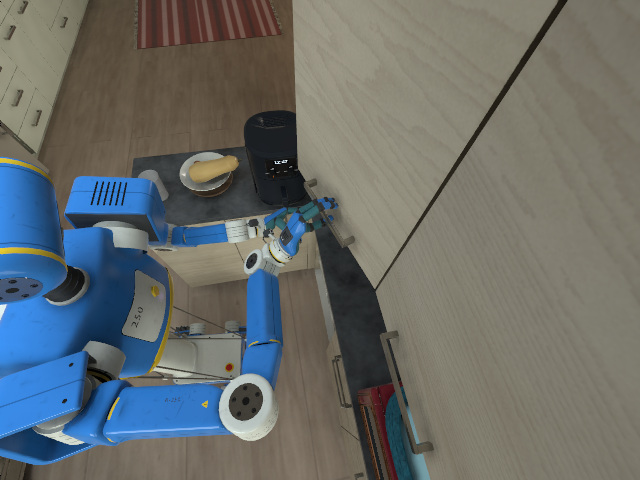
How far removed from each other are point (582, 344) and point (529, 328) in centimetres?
4.6

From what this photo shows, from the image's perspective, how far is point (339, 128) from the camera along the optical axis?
53.2 cm

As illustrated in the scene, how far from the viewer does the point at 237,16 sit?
12.611ft

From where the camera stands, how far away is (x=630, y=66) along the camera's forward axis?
6.28 inches

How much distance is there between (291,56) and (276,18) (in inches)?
33.38

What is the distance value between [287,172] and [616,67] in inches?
42.56

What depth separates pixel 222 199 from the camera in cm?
140.5

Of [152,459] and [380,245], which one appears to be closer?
[380,245]

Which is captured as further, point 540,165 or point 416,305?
point 416,305

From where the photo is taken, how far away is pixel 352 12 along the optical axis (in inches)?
14.73

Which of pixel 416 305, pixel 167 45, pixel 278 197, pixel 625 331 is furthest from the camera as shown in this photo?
pixel 167 45

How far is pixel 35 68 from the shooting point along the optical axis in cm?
264.8

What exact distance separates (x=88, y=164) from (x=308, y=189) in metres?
2.80

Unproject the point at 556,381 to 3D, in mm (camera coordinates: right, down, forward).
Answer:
(189, 113, 236)

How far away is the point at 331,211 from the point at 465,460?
1.762 ft

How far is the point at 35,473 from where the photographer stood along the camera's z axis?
5.272ft

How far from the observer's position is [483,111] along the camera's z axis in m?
0.27

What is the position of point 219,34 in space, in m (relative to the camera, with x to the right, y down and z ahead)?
(-1.234, -2.523, 3.634)

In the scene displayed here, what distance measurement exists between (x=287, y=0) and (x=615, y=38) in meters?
5.12

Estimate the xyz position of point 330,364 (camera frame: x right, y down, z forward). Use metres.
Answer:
(0.062, 0.734, 1.744)

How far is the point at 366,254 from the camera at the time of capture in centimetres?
65.8

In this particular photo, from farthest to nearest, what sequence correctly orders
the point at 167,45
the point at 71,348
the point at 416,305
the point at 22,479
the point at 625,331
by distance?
the point at 167,45, the point at 22,479, the point at 71,348, the point at 416,305, the point at 625,331

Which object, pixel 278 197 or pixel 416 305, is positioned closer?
pixel 416 305
